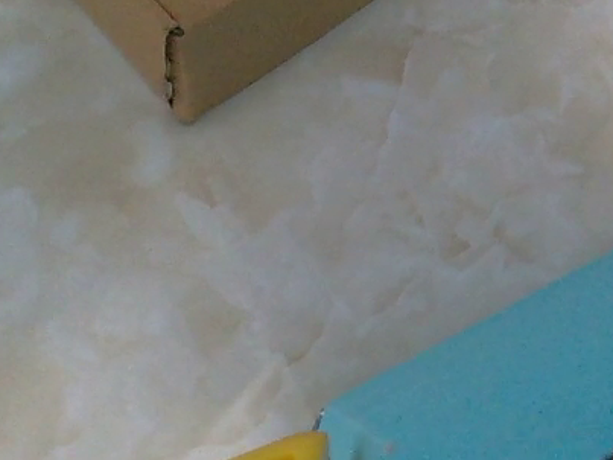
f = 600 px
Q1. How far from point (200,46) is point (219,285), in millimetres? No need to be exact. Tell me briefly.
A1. The distance separating point (219,285) and point (200,46) is roughly 81 millimetres.

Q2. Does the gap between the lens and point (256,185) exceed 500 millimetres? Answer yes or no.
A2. No.

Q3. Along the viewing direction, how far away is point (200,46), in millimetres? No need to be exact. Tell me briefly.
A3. Point (200,46) lies at roughly 194 millimetres from the camera.

